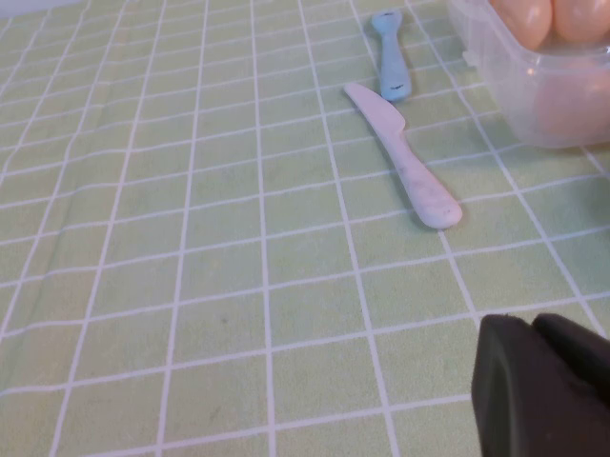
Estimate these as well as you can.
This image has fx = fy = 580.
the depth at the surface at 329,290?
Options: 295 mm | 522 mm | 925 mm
295 mm
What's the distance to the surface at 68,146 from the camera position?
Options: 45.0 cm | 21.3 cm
45.0 cm
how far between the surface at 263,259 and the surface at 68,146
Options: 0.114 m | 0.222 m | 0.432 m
0.222 m
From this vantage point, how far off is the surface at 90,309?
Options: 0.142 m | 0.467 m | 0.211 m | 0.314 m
0.314 m
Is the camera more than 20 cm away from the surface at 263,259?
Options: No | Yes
Yes
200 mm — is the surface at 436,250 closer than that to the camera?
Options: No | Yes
No
